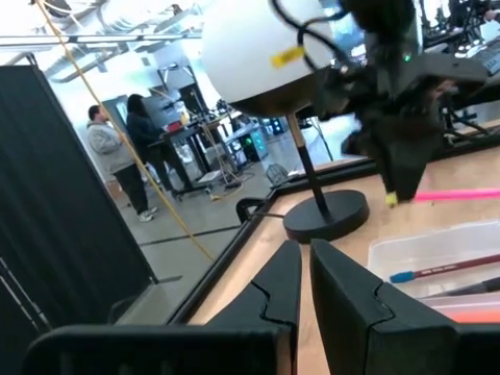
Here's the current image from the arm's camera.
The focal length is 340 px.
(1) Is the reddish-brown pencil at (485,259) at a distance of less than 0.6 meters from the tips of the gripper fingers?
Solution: Yes
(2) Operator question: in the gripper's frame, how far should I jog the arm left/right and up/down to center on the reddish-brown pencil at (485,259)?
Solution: Right 0.226 meters, down 0.141 meters
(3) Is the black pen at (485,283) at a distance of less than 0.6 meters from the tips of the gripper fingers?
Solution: Yes
